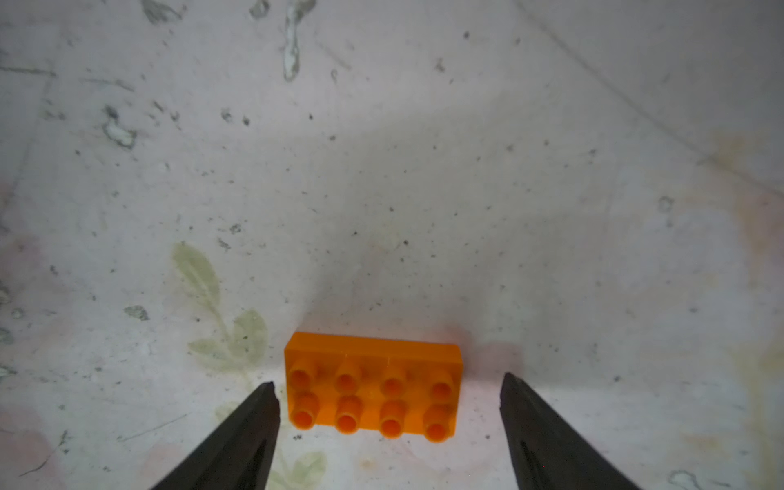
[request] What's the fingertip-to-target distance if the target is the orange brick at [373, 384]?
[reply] Around 0.7 centimeters.
